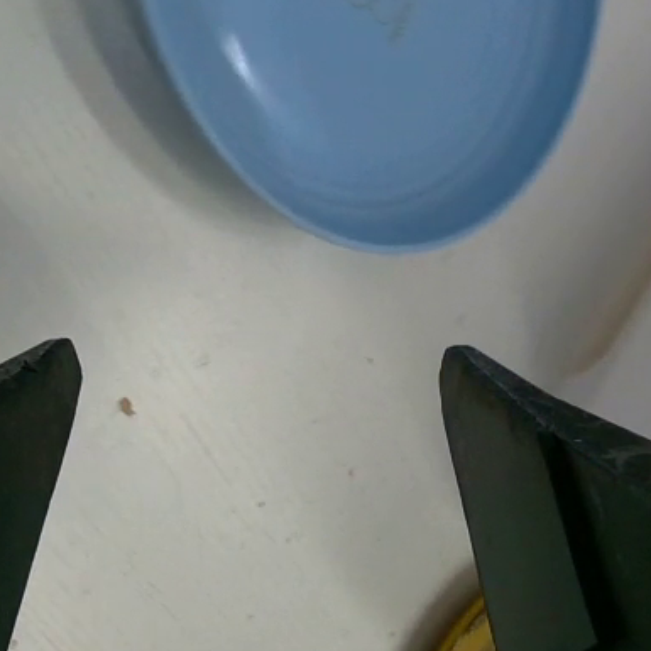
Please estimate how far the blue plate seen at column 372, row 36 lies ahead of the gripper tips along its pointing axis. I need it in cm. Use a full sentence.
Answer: Measured along the approach axis, the fingertips are short of the blue plate seen at column 372, row 36 by 12.6 cm.
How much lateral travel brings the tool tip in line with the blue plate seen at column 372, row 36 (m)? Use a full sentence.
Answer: For the fingers to line up with the blue plate seen at column 372, row 36, the hand should shift 0.036 m right.
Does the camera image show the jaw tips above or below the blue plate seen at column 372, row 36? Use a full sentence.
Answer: In the camera image, the jaw tips are below the blue plate seen at column 372, row 36.
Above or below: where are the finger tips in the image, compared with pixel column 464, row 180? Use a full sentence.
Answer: The finger tips appear below pixel column 464, row 180 in the image.
